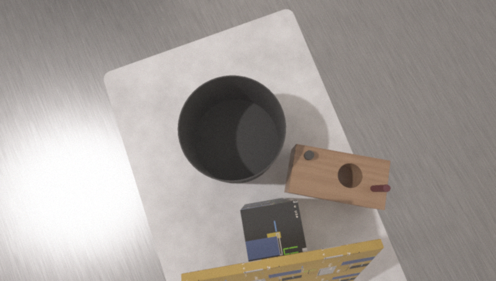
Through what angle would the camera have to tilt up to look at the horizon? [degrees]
81
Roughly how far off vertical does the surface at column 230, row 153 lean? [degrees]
90
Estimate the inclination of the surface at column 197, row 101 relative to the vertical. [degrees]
0
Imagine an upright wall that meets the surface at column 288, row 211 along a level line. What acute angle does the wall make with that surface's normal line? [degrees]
0
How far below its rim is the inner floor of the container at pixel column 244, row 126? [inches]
4
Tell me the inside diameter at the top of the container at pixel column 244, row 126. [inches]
5
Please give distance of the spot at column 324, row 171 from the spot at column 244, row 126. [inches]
5
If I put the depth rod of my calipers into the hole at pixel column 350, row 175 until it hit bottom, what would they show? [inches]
2
